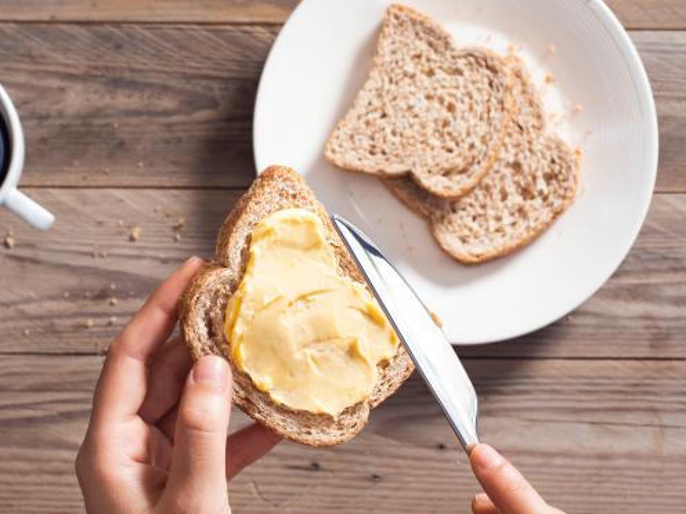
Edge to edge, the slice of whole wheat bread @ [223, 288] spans eleven centimetres.
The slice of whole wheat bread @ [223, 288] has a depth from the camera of fifty-six centimetres.
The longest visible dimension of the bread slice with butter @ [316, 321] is twelve centimetres.
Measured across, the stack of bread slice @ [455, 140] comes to twelve centimetres.
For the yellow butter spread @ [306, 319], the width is six centimetres.
